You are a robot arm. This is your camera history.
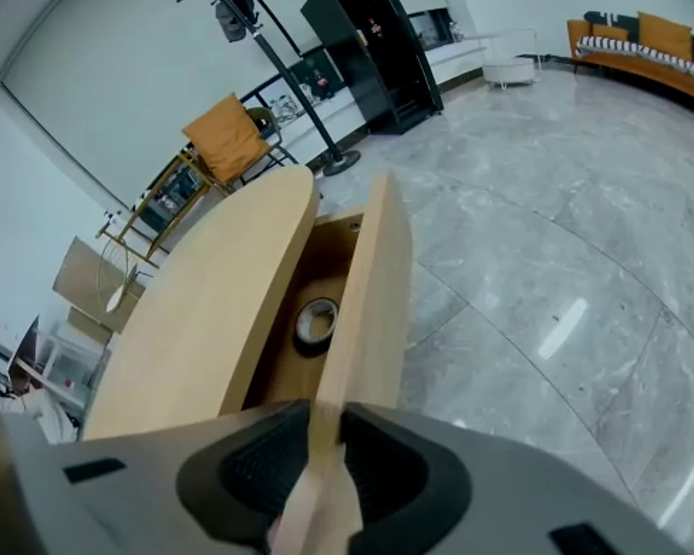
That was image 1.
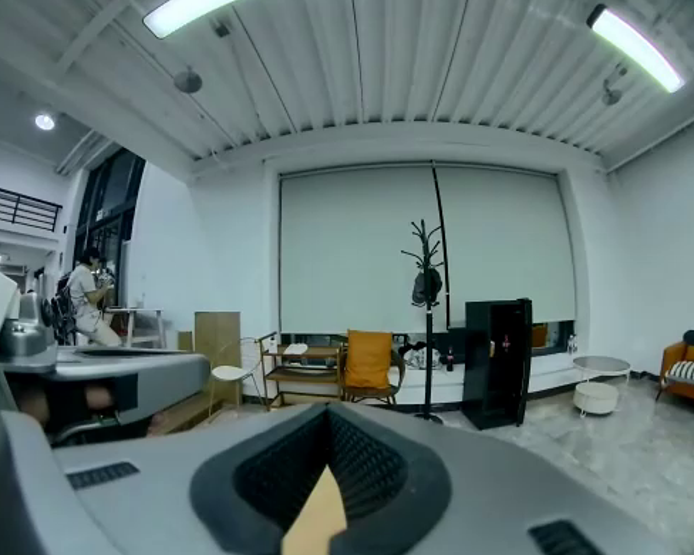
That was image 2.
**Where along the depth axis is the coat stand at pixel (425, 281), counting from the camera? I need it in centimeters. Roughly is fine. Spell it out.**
One hundred sixty-nine centimetres

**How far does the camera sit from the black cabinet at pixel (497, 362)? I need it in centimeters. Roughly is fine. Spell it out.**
One hundred fifty-five centimetres

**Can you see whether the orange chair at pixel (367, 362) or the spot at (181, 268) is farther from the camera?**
The spot at (181, 268)

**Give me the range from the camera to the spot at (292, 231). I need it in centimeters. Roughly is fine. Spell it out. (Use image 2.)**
Two hundred twenty-seven centimetres

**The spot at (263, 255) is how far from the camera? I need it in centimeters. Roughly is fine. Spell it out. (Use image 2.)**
Two hundred six centimetres

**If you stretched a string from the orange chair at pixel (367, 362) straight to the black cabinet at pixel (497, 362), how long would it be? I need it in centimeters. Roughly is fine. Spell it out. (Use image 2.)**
One hundred eleven centimetres

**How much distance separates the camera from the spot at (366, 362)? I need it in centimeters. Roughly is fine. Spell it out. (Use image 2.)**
One hundred sixty-nine centimetres

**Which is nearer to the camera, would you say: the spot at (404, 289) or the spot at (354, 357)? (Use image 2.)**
The spot at (354, 357)

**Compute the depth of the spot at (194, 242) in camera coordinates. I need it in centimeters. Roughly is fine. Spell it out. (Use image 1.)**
Thirty-five centimetres

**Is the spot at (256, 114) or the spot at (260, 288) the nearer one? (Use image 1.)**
The spot at (260, 288)

